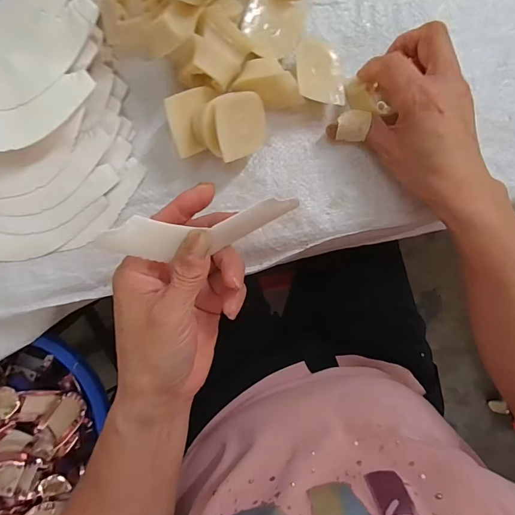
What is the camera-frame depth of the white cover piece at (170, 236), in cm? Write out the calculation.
Edge pixels: (104, 232), (295, 208)
True size across the line of sight ≈ 11.1 cm
Apparent size = √((295 − 104)² + (232 − 208)²) = 193 px
Focal length ≈ 370 px
Depth = focal length × true size ÷ apparent size = 370 × 11.1 ÷ 193 = 21.3 cm
